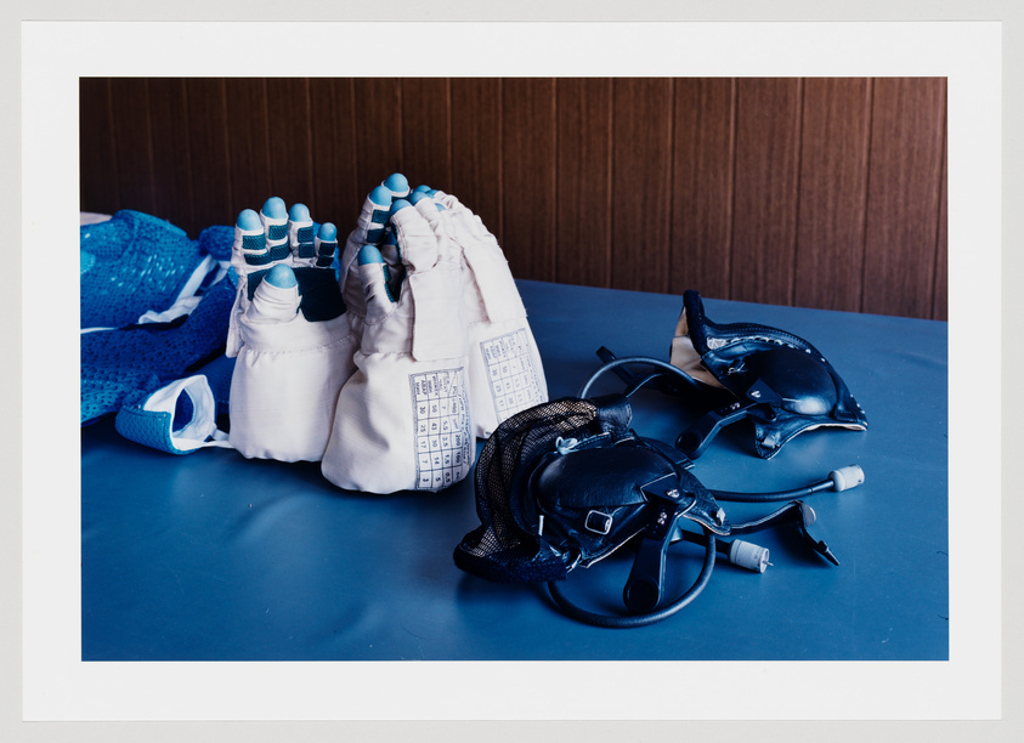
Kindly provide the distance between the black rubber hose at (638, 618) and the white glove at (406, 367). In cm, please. 39.7 cm
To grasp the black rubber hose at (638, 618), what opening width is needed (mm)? 11 mm
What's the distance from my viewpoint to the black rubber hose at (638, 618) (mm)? 1287 mm
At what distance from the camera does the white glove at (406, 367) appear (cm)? 150.6 cm
